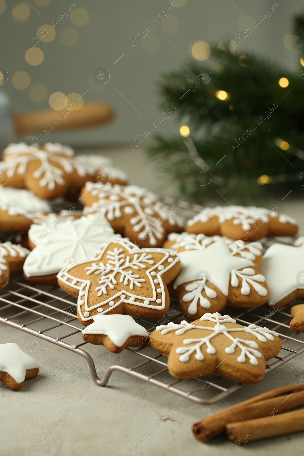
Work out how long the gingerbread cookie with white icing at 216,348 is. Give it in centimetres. 8.7 centimeters
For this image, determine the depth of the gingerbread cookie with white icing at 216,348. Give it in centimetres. 49.0 centimeters
